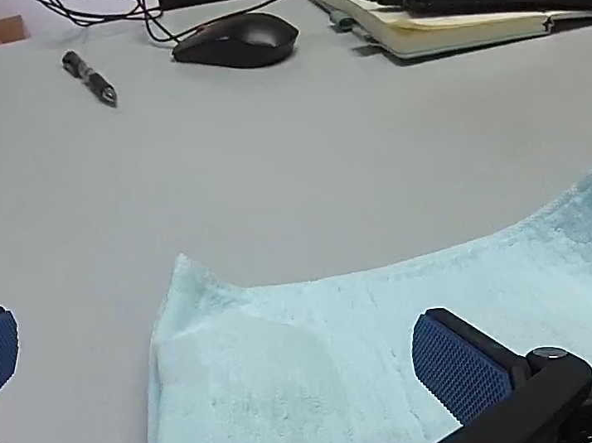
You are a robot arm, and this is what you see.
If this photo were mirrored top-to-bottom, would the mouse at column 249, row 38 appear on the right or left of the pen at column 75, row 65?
Right.
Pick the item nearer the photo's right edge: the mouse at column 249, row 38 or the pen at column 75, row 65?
The mouse.
